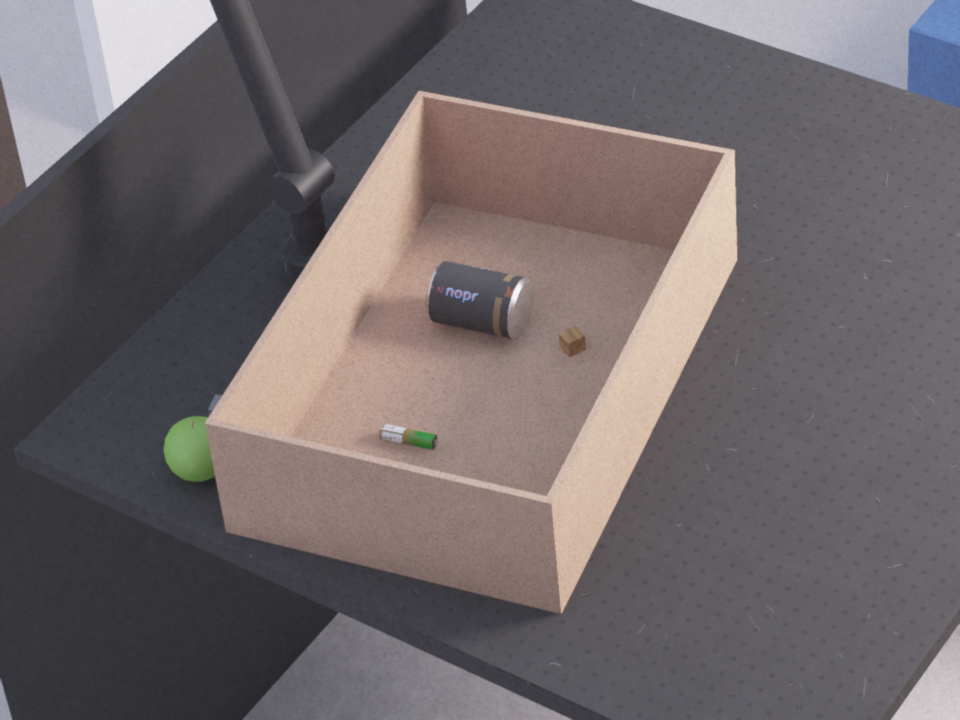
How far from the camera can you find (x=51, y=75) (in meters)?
5.549

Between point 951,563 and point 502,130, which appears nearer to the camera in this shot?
point 951,563

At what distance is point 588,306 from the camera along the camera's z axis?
356.2 centimetres

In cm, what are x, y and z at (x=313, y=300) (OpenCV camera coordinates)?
(-19.0, -6.8, 341.9)

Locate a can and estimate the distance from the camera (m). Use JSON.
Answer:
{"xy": [479, 299], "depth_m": 3.491}

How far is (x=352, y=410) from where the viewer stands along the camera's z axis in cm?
346.3

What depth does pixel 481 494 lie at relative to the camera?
3129mm

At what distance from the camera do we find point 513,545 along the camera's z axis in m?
3.165

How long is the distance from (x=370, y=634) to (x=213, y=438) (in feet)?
4.225

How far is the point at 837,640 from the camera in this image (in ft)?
10.349

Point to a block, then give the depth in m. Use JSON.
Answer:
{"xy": [572, 341], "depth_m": 3.486}

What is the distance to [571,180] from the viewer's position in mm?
3611

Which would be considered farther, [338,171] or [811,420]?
[338,171]

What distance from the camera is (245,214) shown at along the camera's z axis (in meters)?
3.918

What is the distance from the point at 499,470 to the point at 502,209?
44.2 centimetres

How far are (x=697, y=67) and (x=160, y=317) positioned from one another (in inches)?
31.21

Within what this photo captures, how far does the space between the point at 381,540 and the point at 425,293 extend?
45.3cm

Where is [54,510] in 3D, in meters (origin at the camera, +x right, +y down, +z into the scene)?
(-0.536, 0.190, 3.777)
